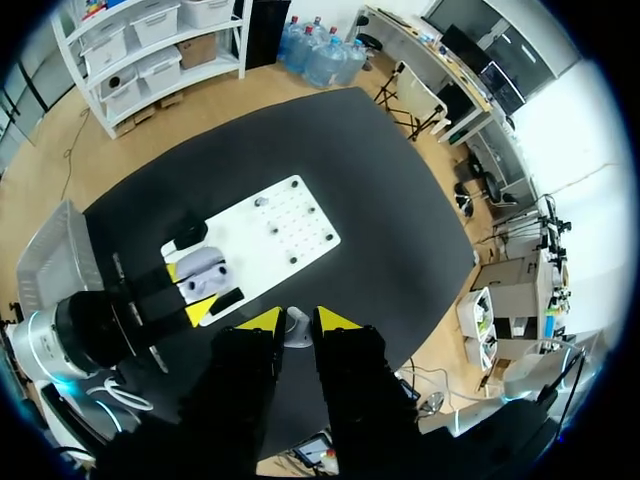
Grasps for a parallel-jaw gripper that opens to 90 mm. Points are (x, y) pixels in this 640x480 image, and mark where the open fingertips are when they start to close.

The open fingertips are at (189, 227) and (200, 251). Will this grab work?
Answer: Yes

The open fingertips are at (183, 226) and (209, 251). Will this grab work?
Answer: Yes

